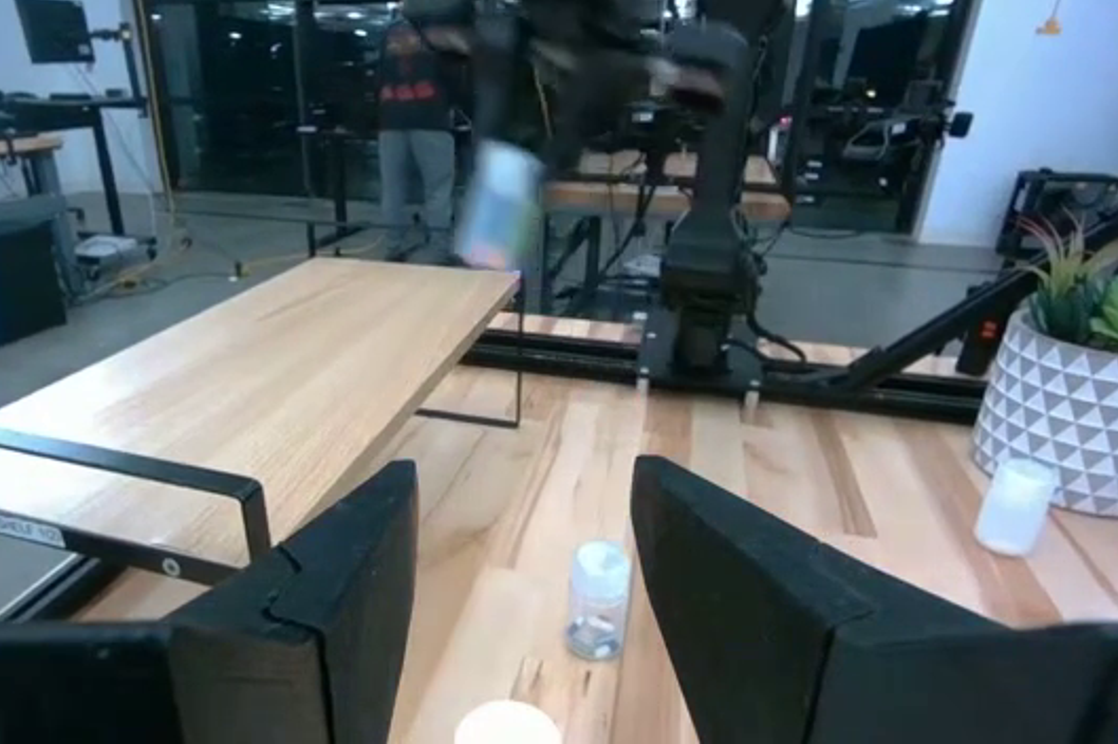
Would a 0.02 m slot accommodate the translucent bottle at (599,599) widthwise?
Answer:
no
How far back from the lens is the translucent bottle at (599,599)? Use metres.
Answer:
0.369 m
